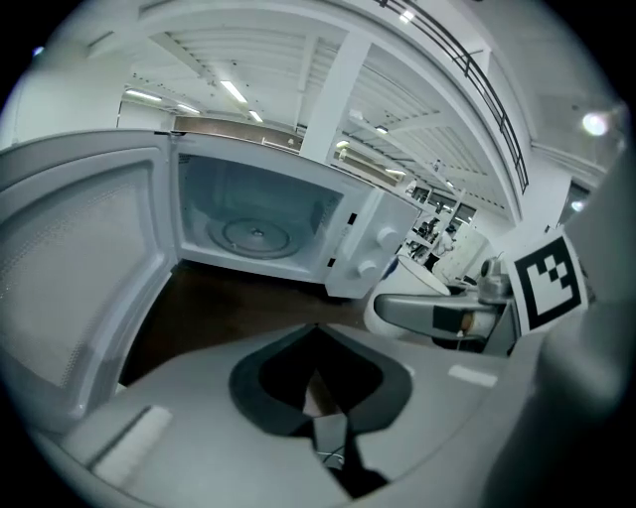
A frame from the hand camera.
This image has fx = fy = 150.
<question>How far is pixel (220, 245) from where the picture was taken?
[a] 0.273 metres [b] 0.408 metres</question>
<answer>a</answer>
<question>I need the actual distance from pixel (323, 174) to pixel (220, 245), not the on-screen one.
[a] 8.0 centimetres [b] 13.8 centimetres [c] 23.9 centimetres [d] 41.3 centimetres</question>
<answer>c</answer>
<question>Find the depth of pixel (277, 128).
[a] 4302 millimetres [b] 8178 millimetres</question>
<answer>a</answer>
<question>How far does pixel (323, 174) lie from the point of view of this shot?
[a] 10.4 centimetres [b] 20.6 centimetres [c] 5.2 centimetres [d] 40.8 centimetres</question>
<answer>b</answer>
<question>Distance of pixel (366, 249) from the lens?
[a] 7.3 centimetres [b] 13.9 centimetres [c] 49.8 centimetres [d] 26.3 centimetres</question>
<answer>d</answer>
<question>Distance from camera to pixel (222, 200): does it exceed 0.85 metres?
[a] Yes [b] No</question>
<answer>b</answer>
